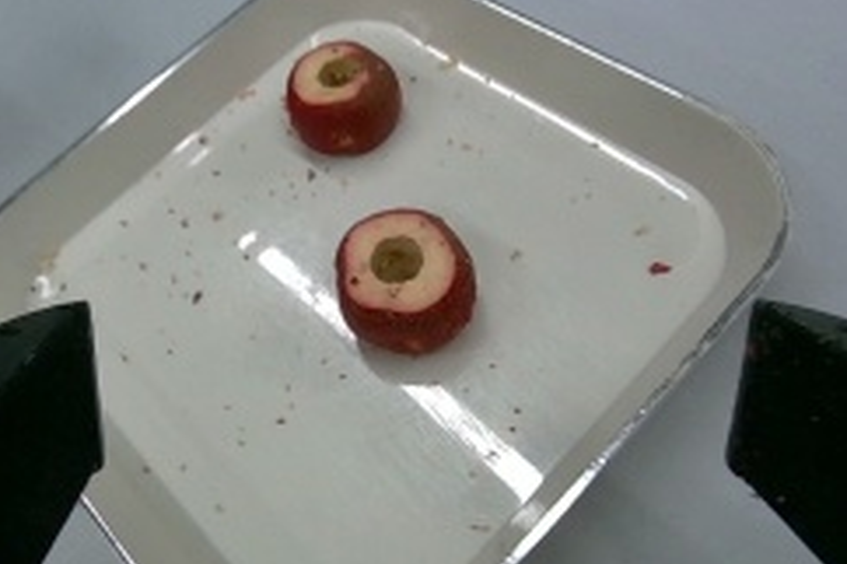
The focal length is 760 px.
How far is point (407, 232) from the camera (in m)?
0.159
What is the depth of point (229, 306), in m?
0.185
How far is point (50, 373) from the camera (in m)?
0.080
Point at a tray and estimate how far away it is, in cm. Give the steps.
Location: (334, 485)
Endpoints: (109, 538), (594, 53)
Span in the image = √((594 - 109)² + (538 - 53)²) = 686 px
Actual span ≈ 14.9 cm
Depth = focal length × actual span / span in the image = 760 × 14.9 / 686 = 16.5 cm
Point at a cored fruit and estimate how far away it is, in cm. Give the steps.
Location: (404, 271)
Endpoints: (406, 208), (406, 352)
Span in the image = 352 - 208 = 144 px
Actual span ≈ 3.0 cm
Depth = focal length × actual span / span in the image = 760 × 3.0 / 144 = 15.8 cm
